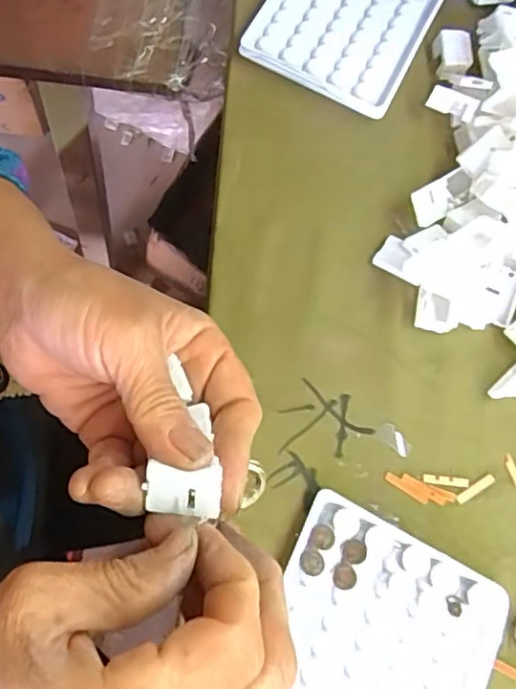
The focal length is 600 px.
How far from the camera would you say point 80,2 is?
1.255ft

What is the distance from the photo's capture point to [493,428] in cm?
33.0

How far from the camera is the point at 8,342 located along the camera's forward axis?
24.5cm

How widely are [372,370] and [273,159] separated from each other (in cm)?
12.7

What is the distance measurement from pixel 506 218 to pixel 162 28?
0.255 m

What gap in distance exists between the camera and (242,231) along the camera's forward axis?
1.087 feet

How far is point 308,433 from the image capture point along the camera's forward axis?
0.314 m

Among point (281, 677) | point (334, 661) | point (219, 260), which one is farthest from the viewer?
point (219, 260)

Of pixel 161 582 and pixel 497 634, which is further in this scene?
pixel 497 634

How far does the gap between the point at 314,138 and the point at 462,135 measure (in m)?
0.081

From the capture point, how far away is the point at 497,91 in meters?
0.338

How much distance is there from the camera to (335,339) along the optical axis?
1.071 feet

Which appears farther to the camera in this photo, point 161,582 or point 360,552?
point 360,552

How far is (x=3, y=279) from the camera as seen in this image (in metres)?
0.247

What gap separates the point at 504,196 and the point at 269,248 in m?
0.123

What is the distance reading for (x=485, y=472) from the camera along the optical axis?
1.067 feet

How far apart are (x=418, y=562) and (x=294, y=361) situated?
0.341ft

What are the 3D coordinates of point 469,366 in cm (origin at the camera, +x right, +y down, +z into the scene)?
(10.4, 0.8, 33.4)

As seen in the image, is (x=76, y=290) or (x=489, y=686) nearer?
(x=76, y=290)

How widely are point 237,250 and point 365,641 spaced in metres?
0.192

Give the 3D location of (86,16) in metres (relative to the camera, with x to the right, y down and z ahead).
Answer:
(-0.120, -0.230, 0.383)

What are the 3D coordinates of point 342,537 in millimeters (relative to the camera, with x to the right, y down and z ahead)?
(35, 84, 300)

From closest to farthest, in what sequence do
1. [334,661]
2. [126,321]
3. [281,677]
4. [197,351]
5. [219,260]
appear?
[281,677], [126,321], [197,351], [334,661], [219,260]
